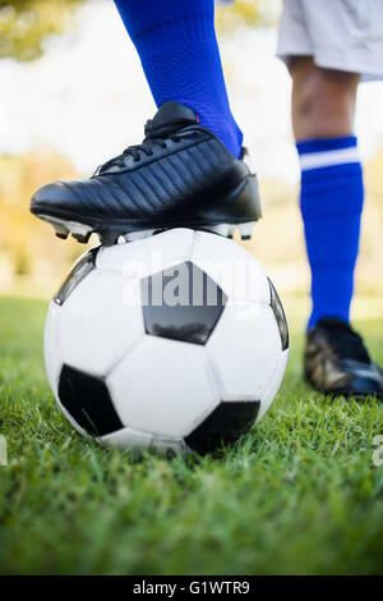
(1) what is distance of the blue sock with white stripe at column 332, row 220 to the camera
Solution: About 88.6 cm
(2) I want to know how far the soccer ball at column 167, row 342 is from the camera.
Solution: About 55.6 cm
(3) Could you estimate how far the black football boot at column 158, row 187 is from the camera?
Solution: About 64.6 cm
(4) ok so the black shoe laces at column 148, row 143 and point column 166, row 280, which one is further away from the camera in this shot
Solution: The black shoe laces at column 148, row 143
